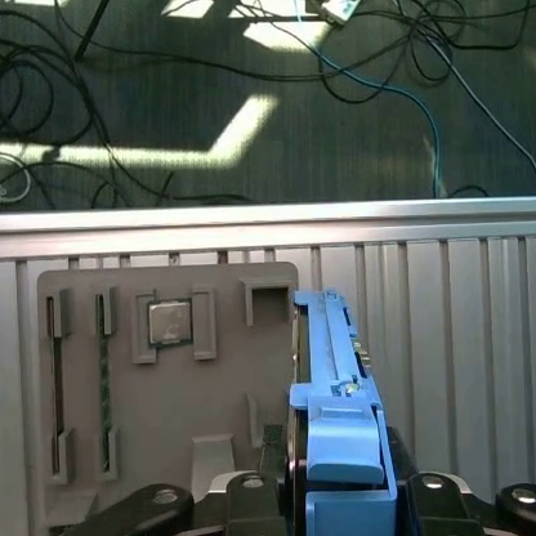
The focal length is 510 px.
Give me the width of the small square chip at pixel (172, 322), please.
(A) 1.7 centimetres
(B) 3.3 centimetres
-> (B) 3.3 centimetres
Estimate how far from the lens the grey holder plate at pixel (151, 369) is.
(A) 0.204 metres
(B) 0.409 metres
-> (B) 0.409 metres
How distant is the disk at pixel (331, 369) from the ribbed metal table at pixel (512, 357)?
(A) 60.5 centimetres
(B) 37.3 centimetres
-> (B) 37.3 centimetres
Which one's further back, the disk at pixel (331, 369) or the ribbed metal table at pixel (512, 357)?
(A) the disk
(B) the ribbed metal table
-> (B) the ribbed metal table
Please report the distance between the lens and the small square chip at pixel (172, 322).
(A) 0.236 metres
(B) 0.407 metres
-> (B) 0.407 metres
